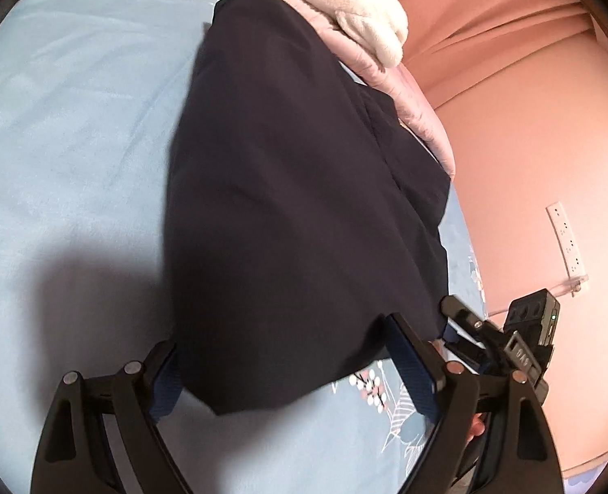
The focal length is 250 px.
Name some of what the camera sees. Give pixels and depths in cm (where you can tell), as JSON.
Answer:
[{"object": "white power strip", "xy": [568, 243]}, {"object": "light blue flowered bed sheet", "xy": [66, 145]}, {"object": "large dark navy garment", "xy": [297, 178], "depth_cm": 10.7}]

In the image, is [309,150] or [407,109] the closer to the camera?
[309,150]

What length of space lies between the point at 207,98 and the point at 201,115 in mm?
12

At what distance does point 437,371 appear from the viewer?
0.07 m

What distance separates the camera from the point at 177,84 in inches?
5.63

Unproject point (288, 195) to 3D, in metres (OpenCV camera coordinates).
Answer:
(-0.006, -0.020, 0.099)

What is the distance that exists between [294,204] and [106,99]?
0.465 feet

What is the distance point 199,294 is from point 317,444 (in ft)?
0.40

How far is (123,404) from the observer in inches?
1.70

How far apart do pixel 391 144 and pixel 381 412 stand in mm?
230

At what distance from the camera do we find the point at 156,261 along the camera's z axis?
0.10 m

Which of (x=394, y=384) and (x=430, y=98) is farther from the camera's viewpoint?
(x=430, y=98)

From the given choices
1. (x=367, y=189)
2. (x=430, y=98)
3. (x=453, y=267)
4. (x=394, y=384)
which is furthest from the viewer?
(x=430, y=98)

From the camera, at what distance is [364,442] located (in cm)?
14.2

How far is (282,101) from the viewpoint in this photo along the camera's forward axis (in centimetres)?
11.2

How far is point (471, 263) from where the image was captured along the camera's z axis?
55.4cm

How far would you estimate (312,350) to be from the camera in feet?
0.29

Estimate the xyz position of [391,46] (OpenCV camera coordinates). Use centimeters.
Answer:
(20.6, -46.3, 41.8)
